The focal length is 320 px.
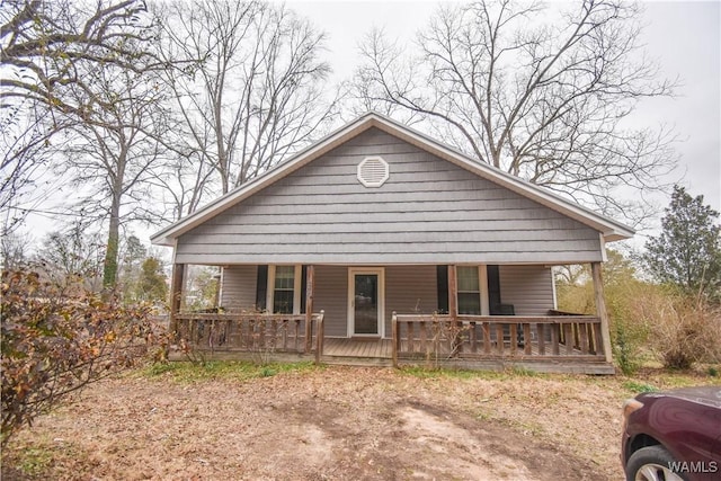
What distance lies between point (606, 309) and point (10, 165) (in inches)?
406

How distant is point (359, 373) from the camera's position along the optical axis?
657 cm

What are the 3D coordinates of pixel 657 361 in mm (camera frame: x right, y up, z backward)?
(6847, -2780, -7391)

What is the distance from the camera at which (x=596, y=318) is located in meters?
6.69

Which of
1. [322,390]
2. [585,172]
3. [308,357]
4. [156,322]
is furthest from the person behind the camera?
[585,172]

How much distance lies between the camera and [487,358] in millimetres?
6789

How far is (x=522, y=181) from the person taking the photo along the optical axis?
691cm

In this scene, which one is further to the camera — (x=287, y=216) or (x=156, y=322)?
(x=287, y=216)

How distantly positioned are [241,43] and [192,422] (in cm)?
1808

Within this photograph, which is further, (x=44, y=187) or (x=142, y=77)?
(x=142, y=77)

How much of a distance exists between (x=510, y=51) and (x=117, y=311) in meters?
18.4

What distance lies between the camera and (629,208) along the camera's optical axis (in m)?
12.9

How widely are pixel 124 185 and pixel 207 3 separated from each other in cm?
955

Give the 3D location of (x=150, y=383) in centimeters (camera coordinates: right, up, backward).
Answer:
(-403, -274, -614)

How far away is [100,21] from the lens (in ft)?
18.0

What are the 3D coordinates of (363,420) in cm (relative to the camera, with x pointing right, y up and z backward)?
(4, -248, -441)

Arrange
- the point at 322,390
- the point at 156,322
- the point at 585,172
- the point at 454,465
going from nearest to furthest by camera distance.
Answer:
1. the point at 454,465
2. the point at 156,322
3. the point at 322,390
4. the point at 585,172

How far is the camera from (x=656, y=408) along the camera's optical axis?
2359 millimetres

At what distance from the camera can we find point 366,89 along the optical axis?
17.5m

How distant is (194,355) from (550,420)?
22.9ft

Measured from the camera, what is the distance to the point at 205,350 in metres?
7.38

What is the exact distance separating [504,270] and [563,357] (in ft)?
9.60

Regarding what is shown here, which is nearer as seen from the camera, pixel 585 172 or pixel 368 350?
pixel 368 350
